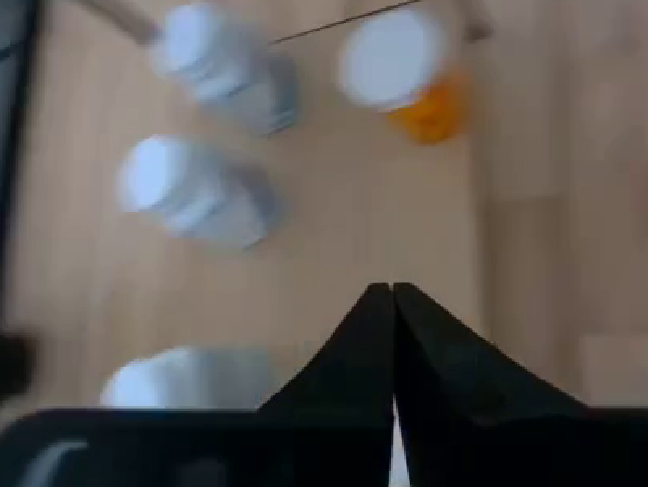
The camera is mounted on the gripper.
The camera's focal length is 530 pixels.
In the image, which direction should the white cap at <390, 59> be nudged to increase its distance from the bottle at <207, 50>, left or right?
right
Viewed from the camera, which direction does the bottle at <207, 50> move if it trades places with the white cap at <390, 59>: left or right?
right
